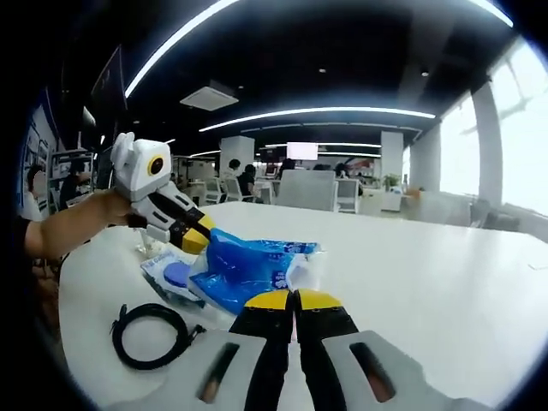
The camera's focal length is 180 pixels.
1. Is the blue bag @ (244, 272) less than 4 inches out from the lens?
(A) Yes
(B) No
B
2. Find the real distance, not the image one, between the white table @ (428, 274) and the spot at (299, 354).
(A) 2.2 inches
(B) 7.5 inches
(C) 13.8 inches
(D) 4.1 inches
C
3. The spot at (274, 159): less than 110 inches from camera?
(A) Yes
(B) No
B
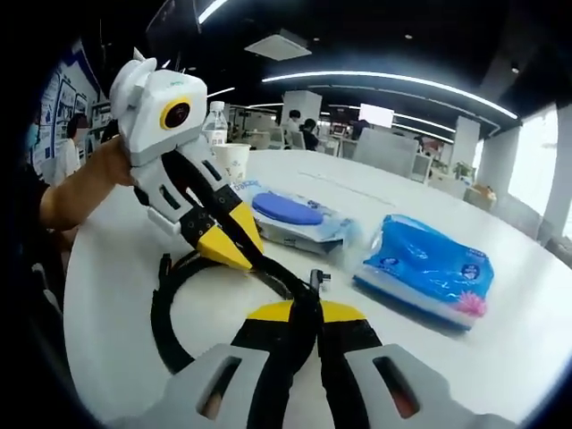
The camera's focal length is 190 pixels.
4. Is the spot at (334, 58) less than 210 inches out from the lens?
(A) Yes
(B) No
A
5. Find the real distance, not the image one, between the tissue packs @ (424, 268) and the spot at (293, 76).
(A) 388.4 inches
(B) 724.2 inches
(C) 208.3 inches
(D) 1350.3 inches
C
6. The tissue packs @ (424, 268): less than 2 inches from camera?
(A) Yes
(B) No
B
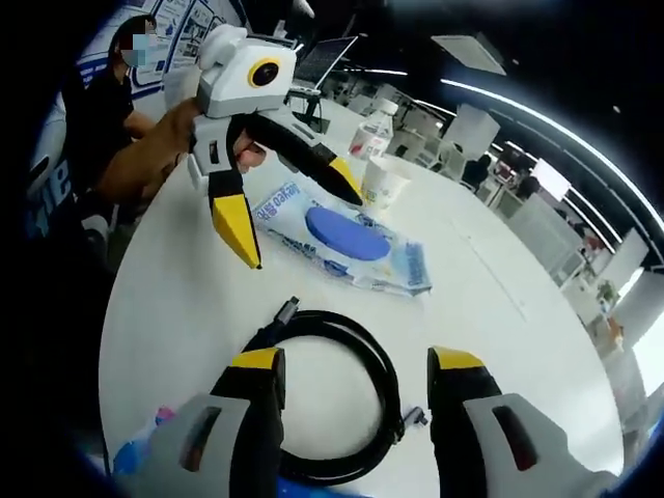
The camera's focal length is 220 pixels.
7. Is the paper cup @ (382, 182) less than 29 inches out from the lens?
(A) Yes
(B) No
A
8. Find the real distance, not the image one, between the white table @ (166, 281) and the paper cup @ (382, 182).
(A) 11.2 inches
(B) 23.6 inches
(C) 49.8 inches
A
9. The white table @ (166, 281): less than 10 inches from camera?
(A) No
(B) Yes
B
